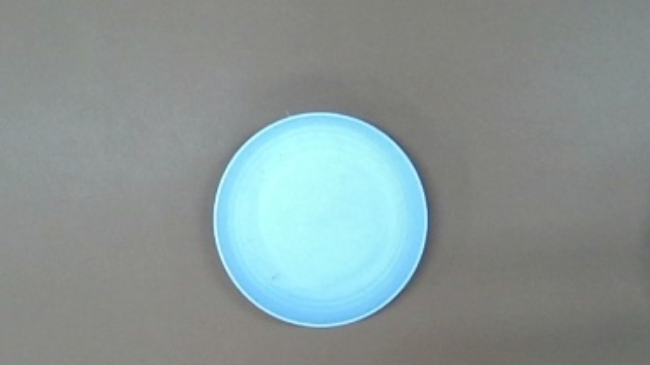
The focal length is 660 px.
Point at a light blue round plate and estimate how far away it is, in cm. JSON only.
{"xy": [319, 199], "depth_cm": 62.9}
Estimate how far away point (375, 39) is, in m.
0.606
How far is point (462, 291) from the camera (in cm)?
63.9
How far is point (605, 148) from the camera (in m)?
0.612
